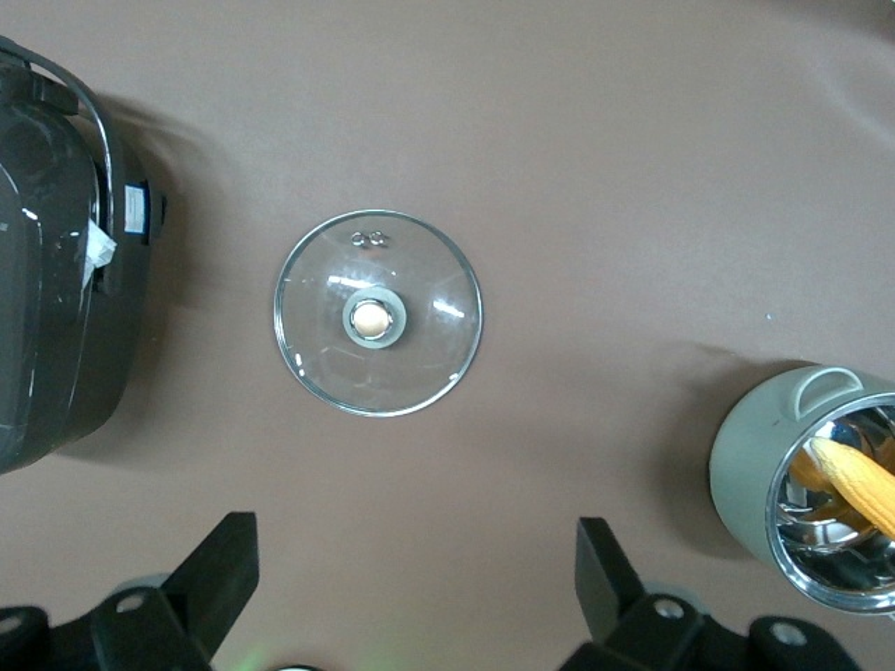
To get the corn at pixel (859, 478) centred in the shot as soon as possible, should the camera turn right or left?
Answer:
right
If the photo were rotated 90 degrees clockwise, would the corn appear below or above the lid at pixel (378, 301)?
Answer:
below
